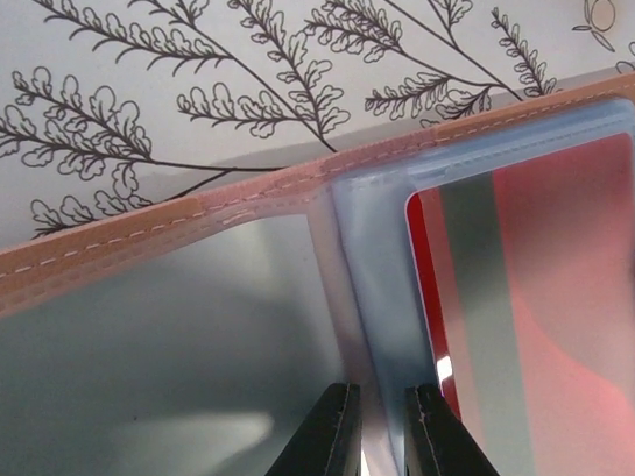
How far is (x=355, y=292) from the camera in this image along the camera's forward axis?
0.293 feet

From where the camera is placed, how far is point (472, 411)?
0.096m

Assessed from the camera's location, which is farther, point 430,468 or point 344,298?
point 344,298

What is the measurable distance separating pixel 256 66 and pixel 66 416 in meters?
0.061

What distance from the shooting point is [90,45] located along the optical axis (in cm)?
7.6

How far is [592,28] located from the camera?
9.8 cm

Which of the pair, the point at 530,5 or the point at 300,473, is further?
the point at 530,5

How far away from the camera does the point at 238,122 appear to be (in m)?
0.084

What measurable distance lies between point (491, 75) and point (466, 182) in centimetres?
2.5

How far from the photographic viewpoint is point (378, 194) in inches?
3.31

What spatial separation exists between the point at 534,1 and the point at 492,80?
18mm

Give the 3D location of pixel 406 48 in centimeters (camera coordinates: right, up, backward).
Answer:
(1.6, 3.4, -8.9)

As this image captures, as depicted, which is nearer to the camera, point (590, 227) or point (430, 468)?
point (430, 468)

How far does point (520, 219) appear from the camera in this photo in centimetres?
9.0

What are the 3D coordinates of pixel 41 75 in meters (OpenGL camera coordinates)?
(-0.039, 0.023, -0.075)

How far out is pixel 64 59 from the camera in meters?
0.076

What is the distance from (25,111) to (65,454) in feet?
0.169

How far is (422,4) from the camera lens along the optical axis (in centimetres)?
8.8

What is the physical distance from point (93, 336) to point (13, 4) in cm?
4.8

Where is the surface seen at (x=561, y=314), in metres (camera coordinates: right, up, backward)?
(0.050, -0.016, -0.098)
